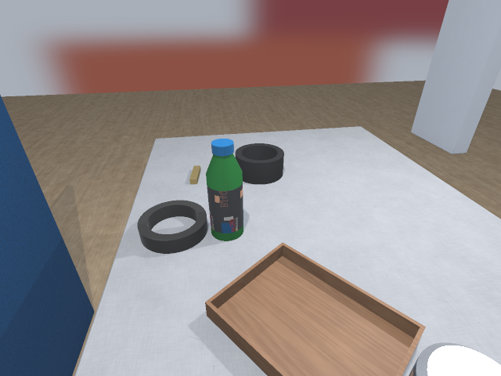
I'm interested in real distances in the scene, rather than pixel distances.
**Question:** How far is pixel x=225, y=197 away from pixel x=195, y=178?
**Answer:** 0.202 m.

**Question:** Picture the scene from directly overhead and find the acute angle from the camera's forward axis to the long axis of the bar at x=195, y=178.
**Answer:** 1 deg.

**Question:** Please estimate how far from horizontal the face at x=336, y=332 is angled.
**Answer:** 0 deg.

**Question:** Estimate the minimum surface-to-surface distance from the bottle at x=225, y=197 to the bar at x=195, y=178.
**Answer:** 0.139 m.

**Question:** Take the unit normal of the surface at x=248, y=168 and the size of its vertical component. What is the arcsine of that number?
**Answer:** 0 deg.

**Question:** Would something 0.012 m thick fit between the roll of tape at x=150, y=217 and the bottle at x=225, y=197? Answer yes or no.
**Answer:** No.

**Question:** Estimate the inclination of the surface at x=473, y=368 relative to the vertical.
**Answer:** 90 deg.

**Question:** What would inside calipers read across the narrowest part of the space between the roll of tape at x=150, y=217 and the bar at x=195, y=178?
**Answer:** 0.096 m.

